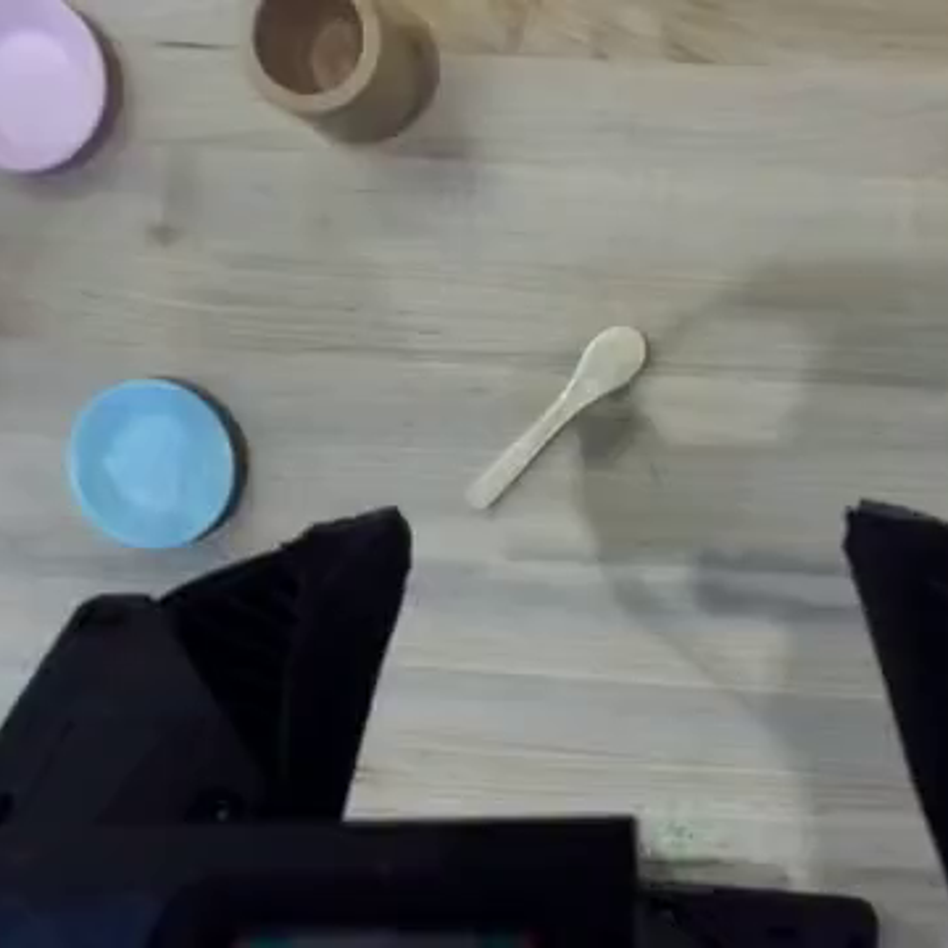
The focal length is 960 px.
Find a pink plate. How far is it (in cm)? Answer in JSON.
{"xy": [19, 64], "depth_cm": 43.3}
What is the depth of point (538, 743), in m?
0.46
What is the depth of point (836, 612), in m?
0.44
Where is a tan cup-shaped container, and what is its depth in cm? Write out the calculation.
Location: (372, 69)
Opposite edges: (251, 71), (427, 71)
Size in the image = 427 - 251 = 176 px
Actual size ≈ 7.4 cm
Depth = focal length · actual size / size in the image = 960 · 7.4 / 176 = 40.4 cm
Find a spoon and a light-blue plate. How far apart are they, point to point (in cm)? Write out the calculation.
Spoon: at (612, 364), depth ≈ 43.5 cm
Light-blue plate: at (148, 456), depth ≈ 45.0 cm
Gap across the image ≈ 22.1 cm
Depth gap = 45.0 - 43.5 = 1.5 cm
Total distance = √(gap across the image² + depth gap²) = √(22.1² + 1.5²) = 22.2 cm
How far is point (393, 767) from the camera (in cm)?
46.4
